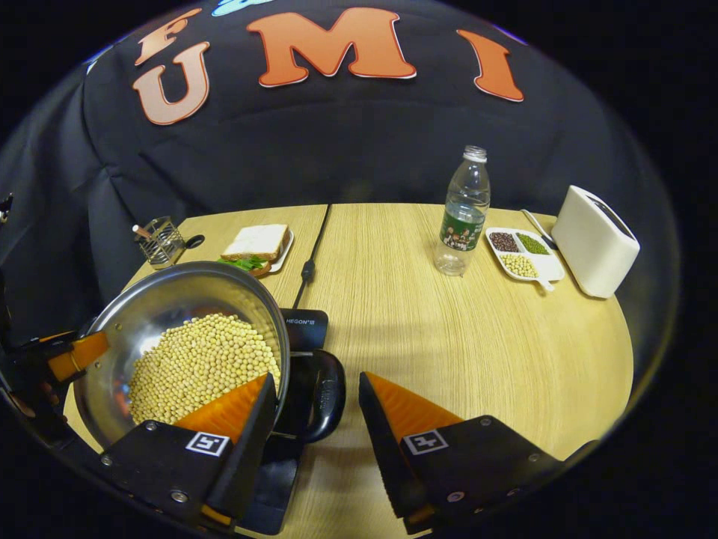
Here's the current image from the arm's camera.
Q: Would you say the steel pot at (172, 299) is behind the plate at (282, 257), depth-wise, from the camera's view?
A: No
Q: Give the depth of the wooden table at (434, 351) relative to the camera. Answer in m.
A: 0.233
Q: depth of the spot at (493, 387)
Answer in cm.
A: 19.0
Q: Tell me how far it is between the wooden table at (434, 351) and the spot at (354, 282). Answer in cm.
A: 14.7
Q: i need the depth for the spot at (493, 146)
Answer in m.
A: 0.437
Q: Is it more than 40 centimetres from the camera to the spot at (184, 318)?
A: No
